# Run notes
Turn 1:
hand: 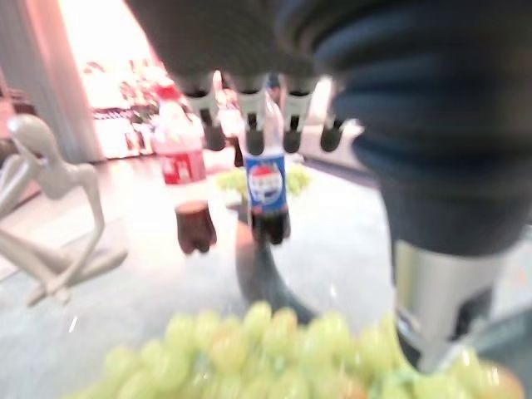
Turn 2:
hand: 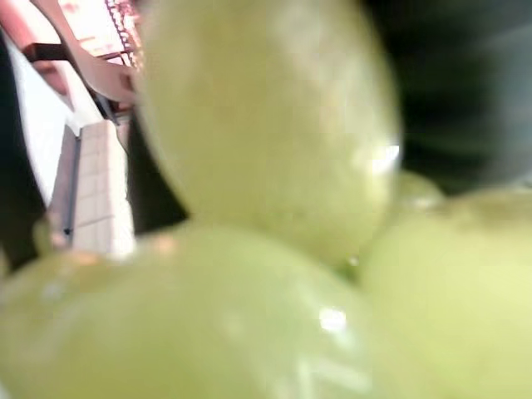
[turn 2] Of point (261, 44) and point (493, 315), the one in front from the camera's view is point (261, 44).
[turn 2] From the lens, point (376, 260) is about 160 mm away.
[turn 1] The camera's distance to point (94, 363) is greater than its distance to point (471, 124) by 206 mm.
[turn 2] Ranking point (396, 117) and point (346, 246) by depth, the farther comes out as point (346, 246).
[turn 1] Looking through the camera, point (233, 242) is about 432 mm away.
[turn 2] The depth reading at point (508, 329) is 148 mm.
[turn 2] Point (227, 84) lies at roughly 75 mm from the camera.
